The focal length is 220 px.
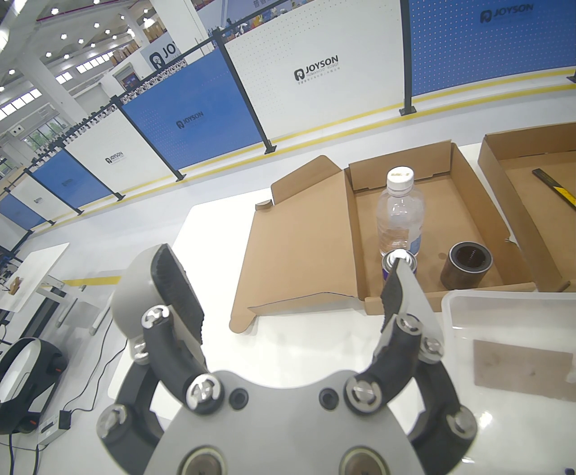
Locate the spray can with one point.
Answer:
[387,265]

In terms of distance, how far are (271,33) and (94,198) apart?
13.953ft

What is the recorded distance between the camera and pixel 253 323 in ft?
1.41

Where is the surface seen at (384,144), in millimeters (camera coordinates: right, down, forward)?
(878, -892, 1850)

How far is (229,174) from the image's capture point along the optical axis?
2.58 metres

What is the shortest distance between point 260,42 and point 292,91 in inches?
18.96

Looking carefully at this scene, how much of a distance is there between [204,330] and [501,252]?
54.8cm

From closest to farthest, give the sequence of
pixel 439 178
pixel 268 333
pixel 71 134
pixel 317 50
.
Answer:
pixel 268 333, pixel 439 178, pixel 317 50, pixel 71 134

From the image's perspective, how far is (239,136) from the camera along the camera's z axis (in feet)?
8.38

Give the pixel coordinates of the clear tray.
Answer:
(504,310)

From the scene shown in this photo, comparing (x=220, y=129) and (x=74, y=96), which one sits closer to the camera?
(x=220, y=129)

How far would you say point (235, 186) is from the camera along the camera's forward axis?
93.76 inches

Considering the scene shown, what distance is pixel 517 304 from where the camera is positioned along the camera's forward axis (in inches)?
9.28

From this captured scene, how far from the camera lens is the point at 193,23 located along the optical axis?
206.0 centimetres

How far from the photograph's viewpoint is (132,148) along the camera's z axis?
291.9 centimetres

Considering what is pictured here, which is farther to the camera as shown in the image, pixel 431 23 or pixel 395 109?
pixel 395 109

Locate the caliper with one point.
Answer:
[553, 186]

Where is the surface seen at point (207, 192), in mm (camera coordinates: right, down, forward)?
(-904, -643, 2558)

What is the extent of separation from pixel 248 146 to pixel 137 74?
1867 mm

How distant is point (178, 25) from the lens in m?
2.10
